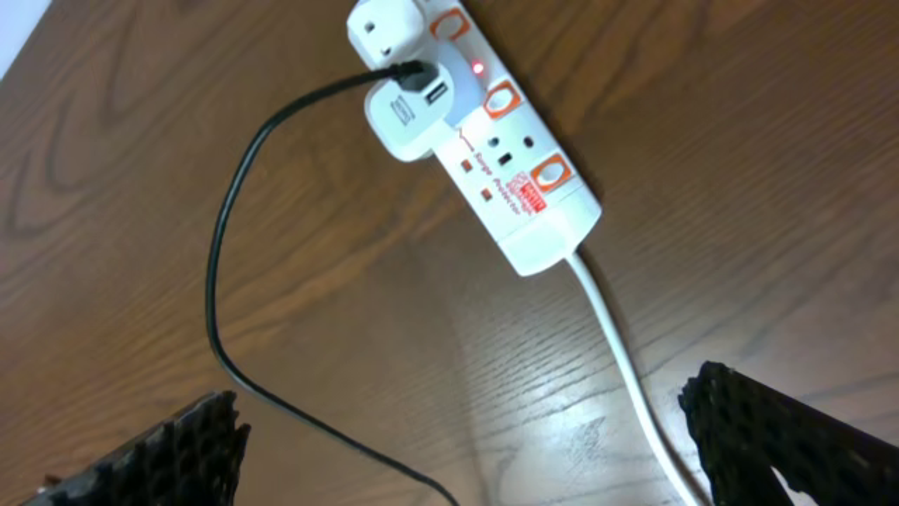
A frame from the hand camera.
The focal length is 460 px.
hand move to the white adapter at (467, 120):
right: 1.2 centimetres, then up: 2.7 centimetres, then forward: 22.1 centimetres
